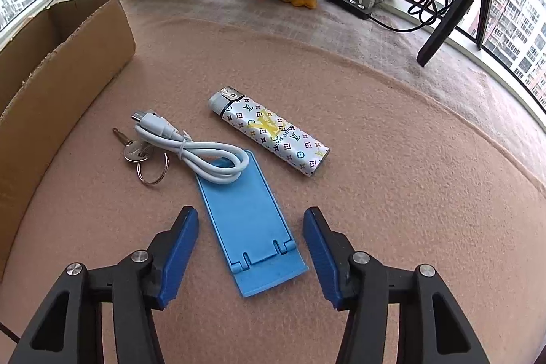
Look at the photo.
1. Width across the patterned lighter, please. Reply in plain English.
Something like 0.9 inches.
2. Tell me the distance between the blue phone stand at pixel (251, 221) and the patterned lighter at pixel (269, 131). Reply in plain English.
Around 2.1 inches, point to point.
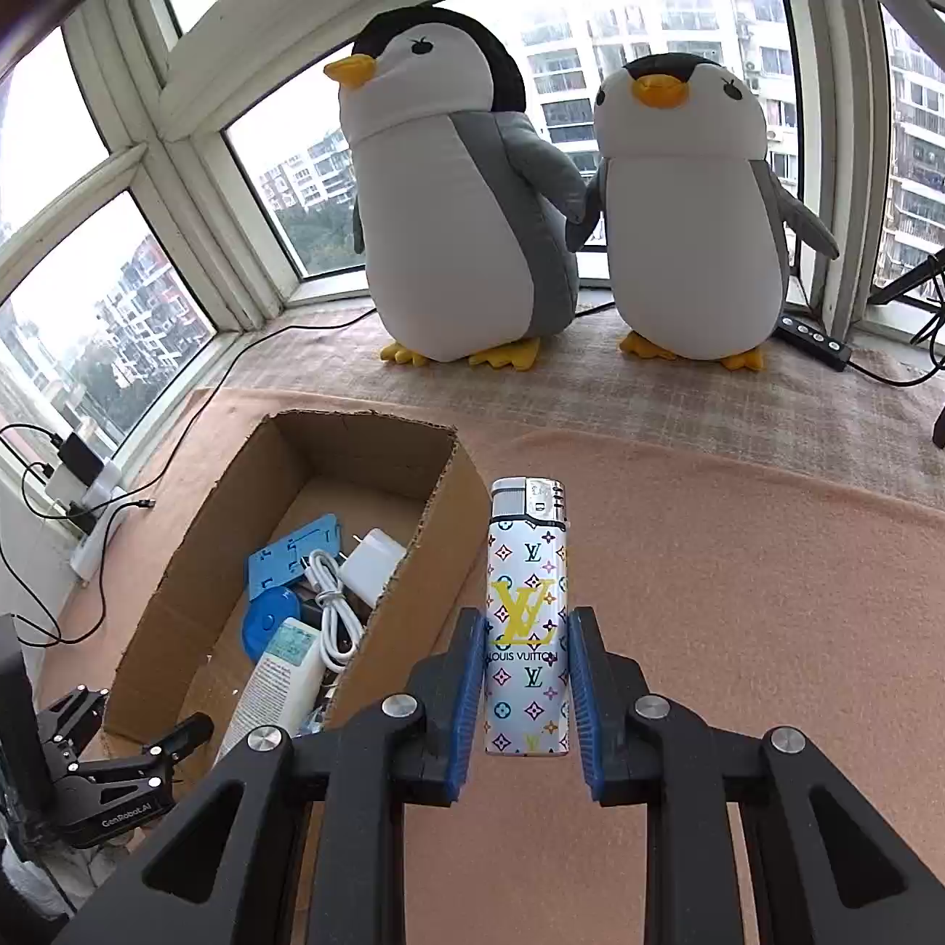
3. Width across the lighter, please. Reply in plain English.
Something like 0.8 inches.
